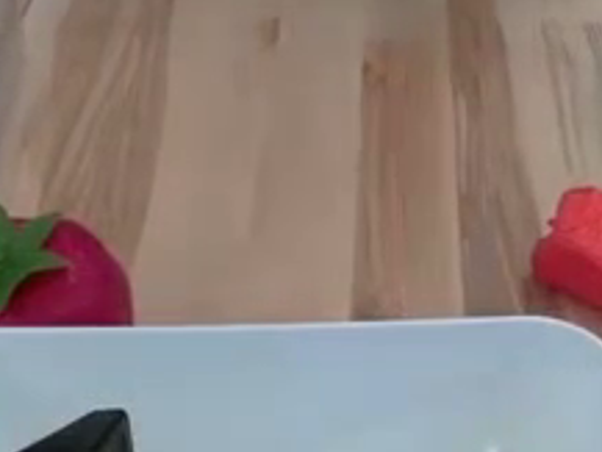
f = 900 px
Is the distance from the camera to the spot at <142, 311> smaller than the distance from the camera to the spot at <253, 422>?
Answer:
Nope
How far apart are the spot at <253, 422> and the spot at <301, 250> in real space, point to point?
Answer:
107 mm
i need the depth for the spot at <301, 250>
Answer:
366 mm
